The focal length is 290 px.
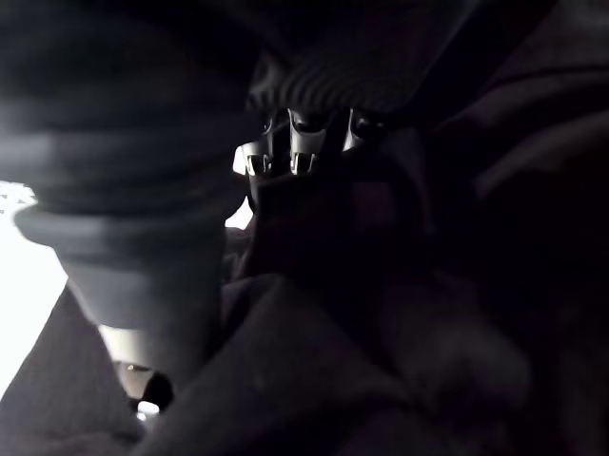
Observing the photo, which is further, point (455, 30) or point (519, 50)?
point (519, 50)

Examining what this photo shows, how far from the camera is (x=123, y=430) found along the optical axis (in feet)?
0.205

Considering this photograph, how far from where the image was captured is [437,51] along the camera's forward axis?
0.215ft

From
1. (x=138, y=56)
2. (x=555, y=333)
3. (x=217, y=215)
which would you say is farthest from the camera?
(x=555, y=333)

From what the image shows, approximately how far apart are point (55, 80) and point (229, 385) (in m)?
0.061

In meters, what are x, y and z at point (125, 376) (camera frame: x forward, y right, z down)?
(0.069, -0.041, 0.033)

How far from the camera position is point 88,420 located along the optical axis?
0.061 m

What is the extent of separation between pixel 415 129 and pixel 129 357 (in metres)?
0.127

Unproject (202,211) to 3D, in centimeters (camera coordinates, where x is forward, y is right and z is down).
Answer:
(5.8, -1.9, -0.6)

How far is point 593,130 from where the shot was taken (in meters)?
0.099

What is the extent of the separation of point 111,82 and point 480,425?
11.8 cm

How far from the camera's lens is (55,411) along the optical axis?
61 mm

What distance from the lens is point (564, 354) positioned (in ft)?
0.304

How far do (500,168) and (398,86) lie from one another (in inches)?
2.67

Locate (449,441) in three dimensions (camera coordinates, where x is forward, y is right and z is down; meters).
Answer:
(0.066, 0.035, 0.046)

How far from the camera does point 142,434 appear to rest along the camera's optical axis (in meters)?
0.064

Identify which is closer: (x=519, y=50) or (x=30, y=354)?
(x=30, y=354)

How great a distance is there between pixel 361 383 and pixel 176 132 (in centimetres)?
6.5

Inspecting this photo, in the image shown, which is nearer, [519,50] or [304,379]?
[304,379]

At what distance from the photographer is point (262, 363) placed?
0.068 metres

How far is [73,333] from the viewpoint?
0.083 metres

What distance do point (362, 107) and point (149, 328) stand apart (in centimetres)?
7.7

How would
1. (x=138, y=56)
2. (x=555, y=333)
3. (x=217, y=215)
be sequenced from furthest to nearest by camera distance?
(x=555, y=333)
(x=217, y=215)
(x=138, y=56)
